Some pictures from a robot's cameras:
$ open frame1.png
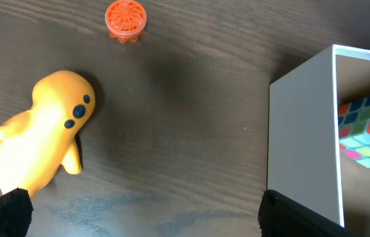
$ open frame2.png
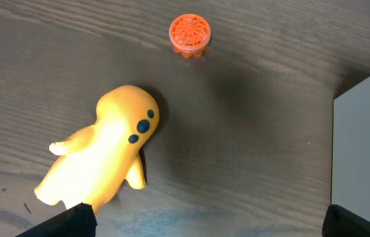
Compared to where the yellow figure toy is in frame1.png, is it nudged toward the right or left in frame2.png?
Right

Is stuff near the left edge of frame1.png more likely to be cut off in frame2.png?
No

